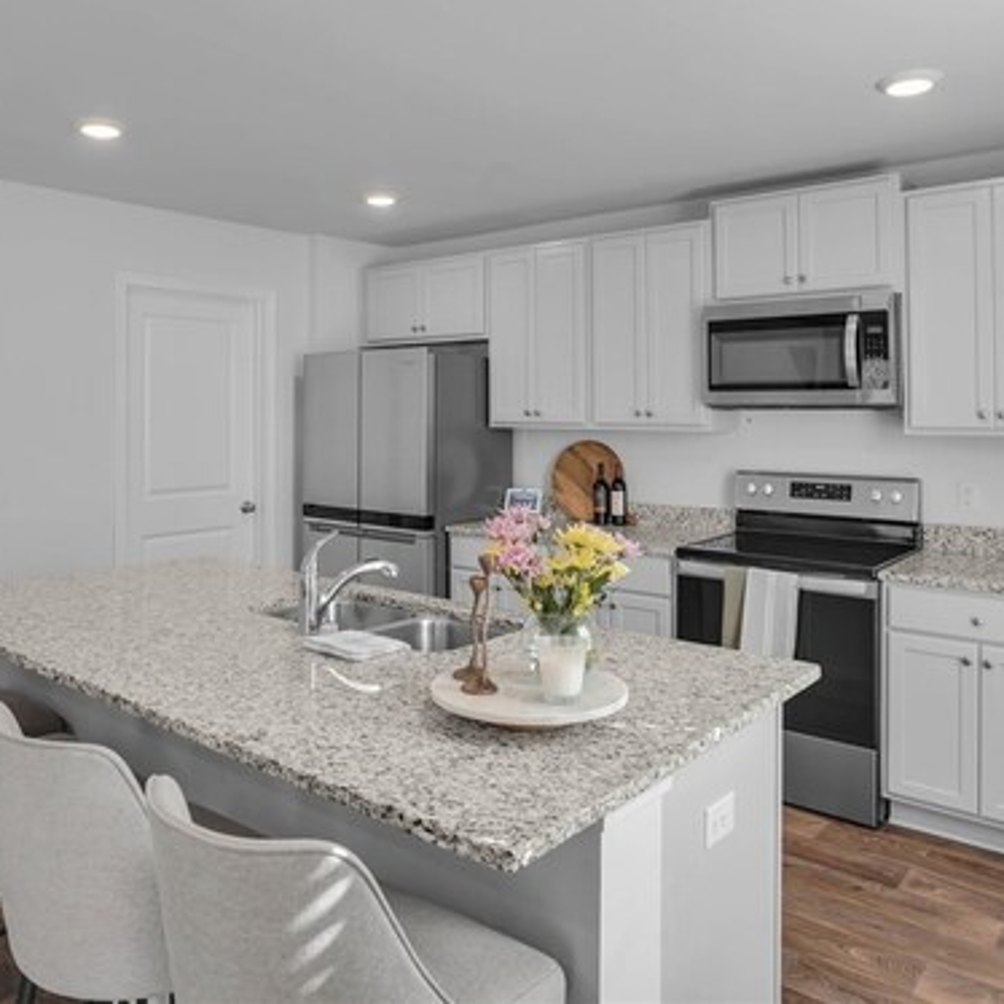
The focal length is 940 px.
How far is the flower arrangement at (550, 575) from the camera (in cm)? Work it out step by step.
Endpoints: (498, 511), (604, 600)
Real size ~ 23.0 cm
Apparent size = sqrt((604 - 498)**2 + (600 - 511)**2) = 138 px
Distance from the camera = focal length * real size / apparent size = 940 * 23.0 / 138 = 156.7 cm
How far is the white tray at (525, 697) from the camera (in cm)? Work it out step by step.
Endpoints: (429, 697), (630, 697)
Real size ~ 33.7 cm
Apparent size = 630 - 429 = 201 px
Distance from the camera = focal length * real size / apparent size = 940 * 33.7 / 201 = 157.6 cm
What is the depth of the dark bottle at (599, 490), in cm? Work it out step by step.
Endpoints: (601, 463), (601, 525)
Real size ~ 29.8 cm
Apparent size = 525 - 463 = 62 px
Distance from the camera = focal length * real size / apparent size = 940 * 29.8 / 62 = 451.8 cm
